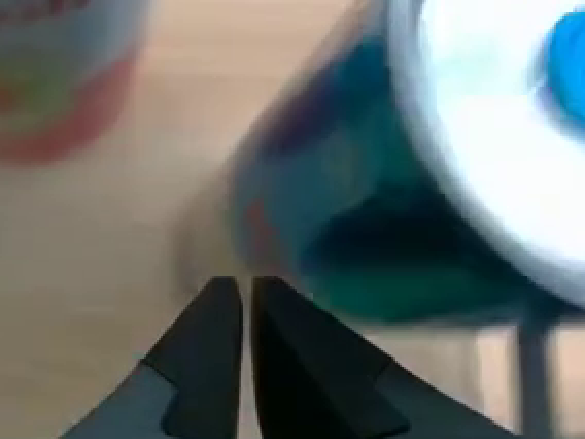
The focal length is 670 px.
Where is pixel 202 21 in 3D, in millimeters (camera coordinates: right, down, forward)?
(-29, -62, 207)

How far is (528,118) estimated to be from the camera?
0.321 feet

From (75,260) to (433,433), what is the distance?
0.458ft

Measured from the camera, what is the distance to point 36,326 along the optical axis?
0.576 ft

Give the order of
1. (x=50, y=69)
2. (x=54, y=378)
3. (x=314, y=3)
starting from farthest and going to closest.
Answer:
(x=314, y=3)
(x=54, y=378)
(x=50, y=69)

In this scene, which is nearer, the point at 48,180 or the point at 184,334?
the point at 184,334

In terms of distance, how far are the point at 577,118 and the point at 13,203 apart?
142 mm

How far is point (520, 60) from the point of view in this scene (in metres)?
0.100

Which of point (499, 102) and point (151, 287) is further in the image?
point (151, 287)

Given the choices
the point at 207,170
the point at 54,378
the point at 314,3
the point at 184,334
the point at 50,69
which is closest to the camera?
the point at 184,334

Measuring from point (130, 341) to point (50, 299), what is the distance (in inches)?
0.98

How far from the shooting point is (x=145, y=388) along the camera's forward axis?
0.068m

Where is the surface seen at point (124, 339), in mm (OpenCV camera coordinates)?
(-47, 33, 183)

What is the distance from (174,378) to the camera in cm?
7.0

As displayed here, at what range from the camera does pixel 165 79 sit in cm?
20.0

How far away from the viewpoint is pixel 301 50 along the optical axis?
8.53 inches

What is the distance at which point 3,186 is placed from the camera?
0.586 feet

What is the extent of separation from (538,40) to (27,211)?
0.136 m

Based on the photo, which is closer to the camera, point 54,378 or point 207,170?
point 54,378

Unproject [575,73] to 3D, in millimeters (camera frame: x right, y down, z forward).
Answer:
(39, -21, 100)

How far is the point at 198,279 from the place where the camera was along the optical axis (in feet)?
0.631

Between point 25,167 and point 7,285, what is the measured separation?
33 mm
